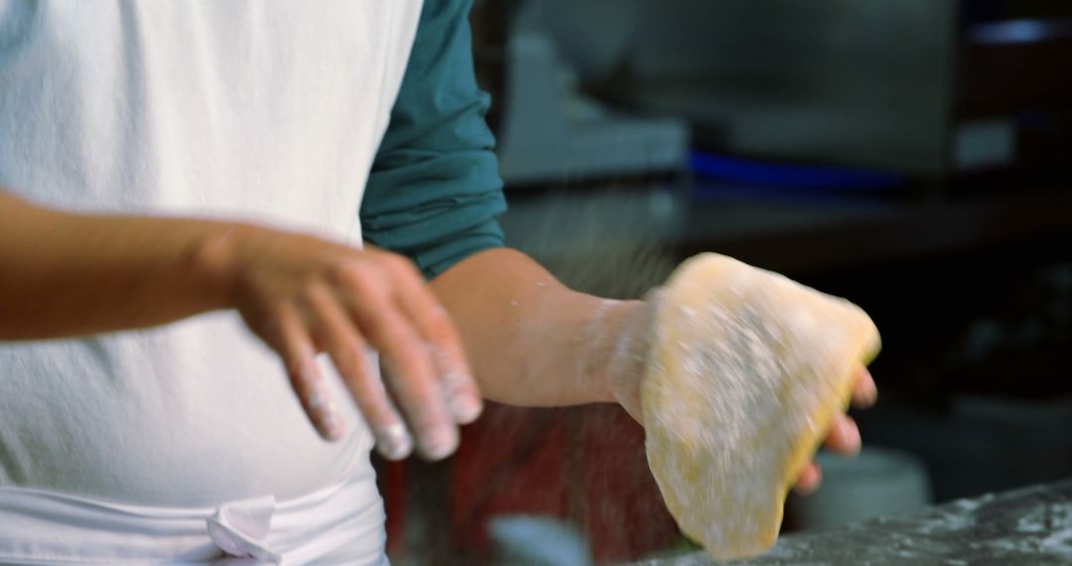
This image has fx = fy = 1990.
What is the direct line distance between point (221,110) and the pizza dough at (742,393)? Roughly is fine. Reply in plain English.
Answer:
That's roughly 0.4 meters.
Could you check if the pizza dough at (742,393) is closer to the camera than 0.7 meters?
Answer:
No.
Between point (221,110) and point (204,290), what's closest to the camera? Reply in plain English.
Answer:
Point (204,290) is the nearer one.
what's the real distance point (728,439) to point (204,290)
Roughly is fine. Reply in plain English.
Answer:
Straight line: 0.4 meters.
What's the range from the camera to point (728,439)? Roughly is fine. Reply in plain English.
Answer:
Approximately 1.3 meters.
